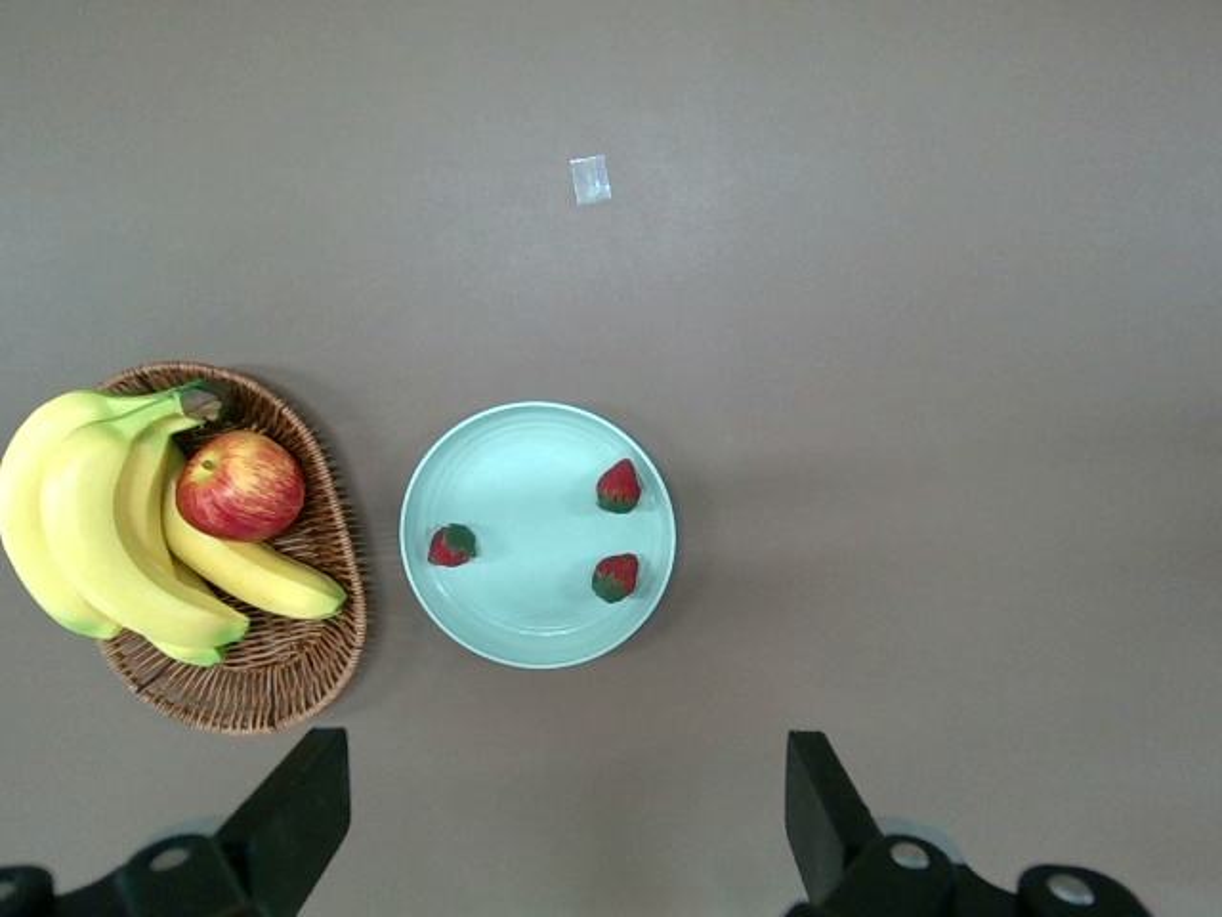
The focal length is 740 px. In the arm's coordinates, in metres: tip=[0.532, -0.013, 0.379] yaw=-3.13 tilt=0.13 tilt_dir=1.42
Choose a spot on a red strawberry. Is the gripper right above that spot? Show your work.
Red strawberry: at (617, 488)
Going straight down, the gripper lands at: (612, 443)
Error right in the picture ~ 0.004 m
Error up in the picture ~ -0.029 m
Picture right, in the arm's axes = (cos(yaw), sin(yaw)) = (cos(-3.13), sin(-3.13)) = (-1.000, -0.012)
Picture up, in the arm's axes = (-sin(yaw), cos(yaw)) = (0.012, -1.000)
Move = error right * picture right + error up * picture up = 0.004 * (-1.000, -0.012) + (-0.029) * (0.012, -1.000) = (-0.004, 0.029) m
New position = tip + move = (0.532, -0.013) + (-0.004, 0.029) = (0.528, 0.016) m
Length of the move = sqrt((-0.004)**2 + 0.029**2) = 0.029 m
Lined up (within 0.02 m)? 0.029 >= 0.02, so no
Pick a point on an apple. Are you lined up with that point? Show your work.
Apple: at (239, 491)
Going straight down, the gripper lands at: (612, 443)
Error right in the picture ~ -0.239 m
Error up in the picture ~ -0.016 m
Picture right, in the arm's axes = (cos(yaw), sin(yaw)) = (cos(-3.13), sin(-3.13)) = (-1.000, -0.012)
Picture up, in the arm's axes = (-sin(yaw), cos(yaw)) = (0.012, -1.000)
Move = error right * picture right + error up * picture up = -0.239 * (-1.000, -0.012) + (-0.016) * (0.012, -1.000) = (0.239, 0.019) m
New position = tip + move = (0.532, -0.013) + (0.239, 0.019) = (0.771, 0.006) m
Length of the move = sqrt(0.239**2 + 0.019**2) = 0.240 m
Lined up (within 0.02 m)? 0.240 >= 0.02, so no
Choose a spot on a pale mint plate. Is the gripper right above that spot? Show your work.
Pale mint plate: at (516, 472)
Going straight down, the gripper lands at: (612, 443)
Error right in the picture ~ -0.071 m
Error up in the picture ~ -0.023 m
Picture right, in the arm's axes = (cos(yaw), sin(yaw)) = (cos(-3.13), sin(-3.13)) = (-1.000, -0.012)
Picture up, in the arm's axes = (-sin(yaw), cos(yaw)) = (0.012, -1.000)
Move = error right * picture right + error up * picture up = -0.071 * (-1.000, -0.012) + (-0.023) * (0.012, -1.000) = (0.071, 0.024) m
New position = tip + move = (0.532, -0.013) + (0.071, 0.024) = (0.603, 0.011) m
Length of the move = sqrt(0.071**2 + 0.024**2) = 0.075 m
Lined up (within 0.02 m)? 0.075 >= 0.02, so no
